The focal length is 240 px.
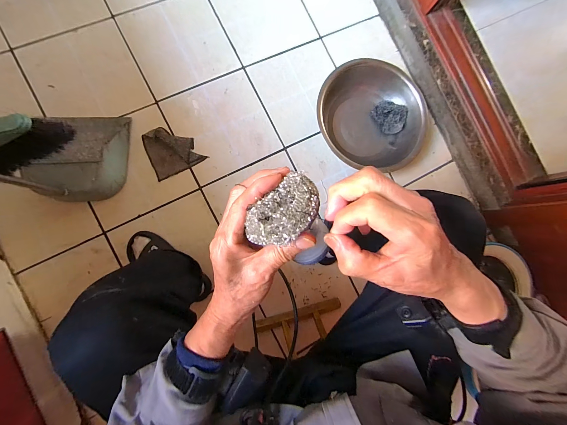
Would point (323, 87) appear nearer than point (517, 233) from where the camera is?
Yes

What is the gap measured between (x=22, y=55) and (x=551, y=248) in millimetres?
1740

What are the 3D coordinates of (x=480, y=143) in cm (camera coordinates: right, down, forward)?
(68.3, -23.8, 84.6)

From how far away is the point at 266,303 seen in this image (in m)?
0.786

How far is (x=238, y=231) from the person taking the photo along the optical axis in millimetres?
218

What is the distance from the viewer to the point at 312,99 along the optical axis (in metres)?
0.828

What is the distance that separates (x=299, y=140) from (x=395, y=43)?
0.525m

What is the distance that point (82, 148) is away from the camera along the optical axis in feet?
2.368

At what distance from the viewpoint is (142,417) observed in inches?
9.43

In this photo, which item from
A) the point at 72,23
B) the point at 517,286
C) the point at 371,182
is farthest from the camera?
the point at 72,23

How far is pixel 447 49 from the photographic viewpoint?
838mm

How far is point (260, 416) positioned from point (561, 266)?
41.61 inches

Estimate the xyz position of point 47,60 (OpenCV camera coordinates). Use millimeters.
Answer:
(-709, -457, 732)

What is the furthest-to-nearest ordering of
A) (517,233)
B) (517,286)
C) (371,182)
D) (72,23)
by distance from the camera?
(517,233), (72,23), (517,286), (371,182)

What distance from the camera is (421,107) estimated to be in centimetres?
79.7

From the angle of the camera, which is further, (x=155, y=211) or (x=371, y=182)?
(x=155, y=211)

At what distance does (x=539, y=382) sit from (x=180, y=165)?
843mm

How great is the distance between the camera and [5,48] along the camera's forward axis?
0.711 m

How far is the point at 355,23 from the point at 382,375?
1.064m

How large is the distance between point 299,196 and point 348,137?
70.3 cm

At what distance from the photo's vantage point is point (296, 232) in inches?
8.02

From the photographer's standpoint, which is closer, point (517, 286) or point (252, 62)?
point (517, 286)

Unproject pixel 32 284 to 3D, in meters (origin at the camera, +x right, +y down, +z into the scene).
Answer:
(-0.714, 0.205, 0.693)
